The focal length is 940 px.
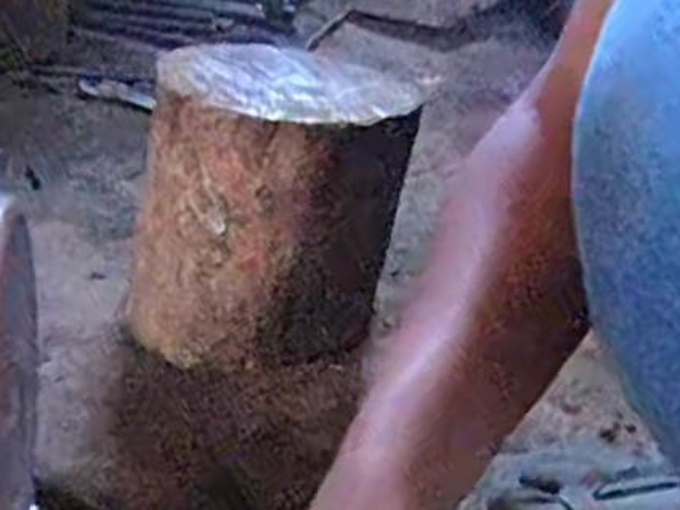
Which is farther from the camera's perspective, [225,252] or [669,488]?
[225,252]

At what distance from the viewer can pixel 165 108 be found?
631 mm

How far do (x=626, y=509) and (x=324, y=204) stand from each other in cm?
27.0

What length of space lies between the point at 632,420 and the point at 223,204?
0.328 m

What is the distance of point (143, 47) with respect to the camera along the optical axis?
131.8 centimetres

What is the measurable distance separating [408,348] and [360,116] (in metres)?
0.298

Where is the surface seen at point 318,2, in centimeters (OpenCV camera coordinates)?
(-3.9, -44.9, 166.3)

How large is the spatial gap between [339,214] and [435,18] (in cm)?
98.6

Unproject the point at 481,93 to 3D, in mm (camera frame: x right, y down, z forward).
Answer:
(222, -253, 1471)

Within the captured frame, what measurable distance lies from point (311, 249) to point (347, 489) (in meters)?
0.352

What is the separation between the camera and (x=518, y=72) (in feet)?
4.878

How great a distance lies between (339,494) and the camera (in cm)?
31.1

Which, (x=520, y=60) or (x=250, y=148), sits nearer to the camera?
(x=250, y=148)

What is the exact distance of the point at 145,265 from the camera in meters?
0.680

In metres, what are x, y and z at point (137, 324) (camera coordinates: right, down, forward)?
(-0.154, 0.053, 0.708)

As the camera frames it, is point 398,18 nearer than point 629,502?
No

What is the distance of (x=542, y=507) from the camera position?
1.788 feet

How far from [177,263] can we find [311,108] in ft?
0.473

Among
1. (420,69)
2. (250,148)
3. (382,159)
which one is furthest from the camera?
(420,69)

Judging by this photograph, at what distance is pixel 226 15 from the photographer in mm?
1498

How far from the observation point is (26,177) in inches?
37.55

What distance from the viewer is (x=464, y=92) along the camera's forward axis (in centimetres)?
146.5

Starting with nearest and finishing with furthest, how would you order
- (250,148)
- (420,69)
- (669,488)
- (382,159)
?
(669,488)
(250,148)
(382,159)
(420,69)
